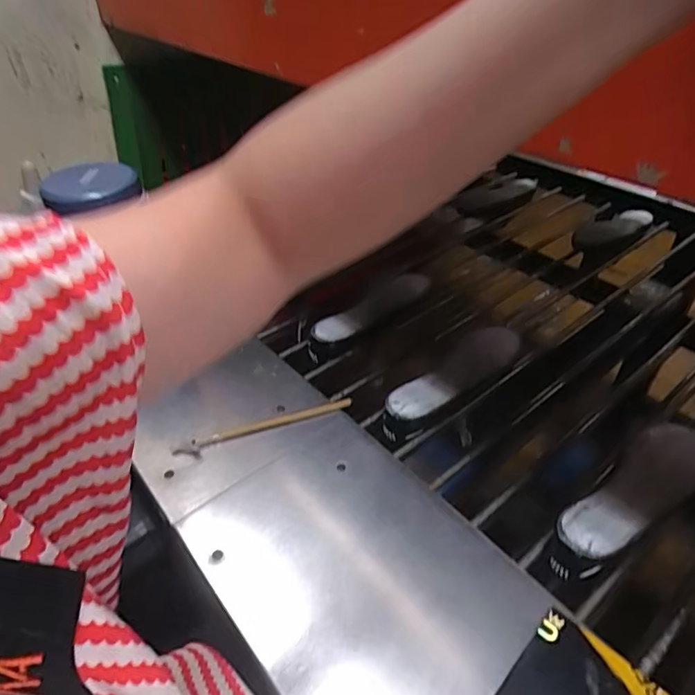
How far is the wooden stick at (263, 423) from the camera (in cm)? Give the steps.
Opposite edges: (192, 445), (351, 401)
Real size ≈ 20.6 cm
Size in pixels = √((351 − 192)² + (445 − 401)²) = 165 px
Focal length ≈ 510 px
Distance = focal length × real size / size in pixels = 510 × 20.6 / 165 = 63.7 cm
